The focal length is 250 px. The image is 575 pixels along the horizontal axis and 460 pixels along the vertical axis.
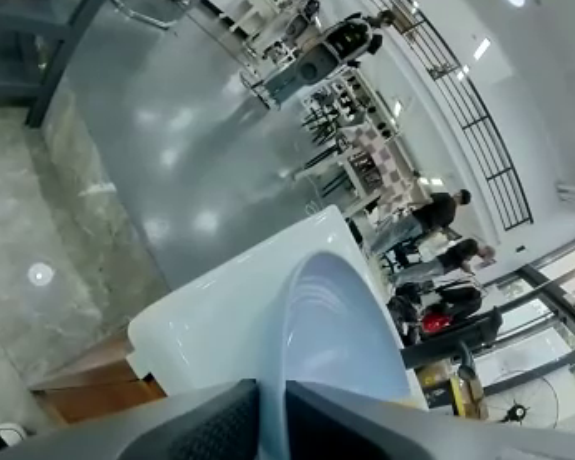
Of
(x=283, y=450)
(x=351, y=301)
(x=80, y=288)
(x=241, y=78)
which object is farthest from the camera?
(x=241, y=78)

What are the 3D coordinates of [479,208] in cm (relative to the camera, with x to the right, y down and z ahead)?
(392.0, -53.7, 458.8)

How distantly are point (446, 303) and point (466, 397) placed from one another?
1957mm

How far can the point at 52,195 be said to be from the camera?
2.131 ft

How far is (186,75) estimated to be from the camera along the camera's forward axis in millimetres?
1402

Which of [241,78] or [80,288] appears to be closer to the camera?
[80,288]

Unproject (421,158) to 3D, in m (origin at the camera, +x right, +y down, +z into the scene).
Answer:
(2.835, -1.562, 5.084)

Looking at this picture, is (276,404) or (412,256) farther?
(412,256)

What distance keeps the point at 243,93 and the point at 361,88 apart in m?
4.101

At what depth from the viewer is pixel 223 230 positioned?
99.5 cm

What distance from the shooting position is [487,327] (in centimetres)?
32.8

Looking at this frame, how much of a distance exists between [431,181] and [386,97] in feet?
6.617

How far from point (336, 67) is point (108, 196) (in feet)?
7.316

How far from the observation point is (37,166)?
64.3 cm

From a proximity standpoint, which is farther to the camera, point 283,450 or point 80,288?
point 80,288

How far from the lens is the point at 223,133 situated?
141.2 centimetres

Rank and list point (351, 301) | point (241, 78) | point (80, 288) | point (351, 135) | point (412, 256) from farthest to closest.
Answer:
point (412, 256) > point (241, 78) > point (351, 135) > point (80, 288) > point (351, 301)

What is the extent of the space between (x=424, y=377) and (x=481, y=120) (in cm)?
507.1

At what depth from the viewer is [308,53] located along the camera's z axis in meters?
2.073

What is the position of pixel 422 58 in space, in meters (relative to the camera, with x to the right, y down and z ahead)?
(2.817, -3.595, 4.535)

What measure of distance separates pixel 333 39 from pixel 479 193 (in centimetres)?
439.8

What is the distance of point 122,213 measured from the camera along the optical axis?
0.625 metres

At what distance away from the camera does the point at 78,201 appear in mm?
662
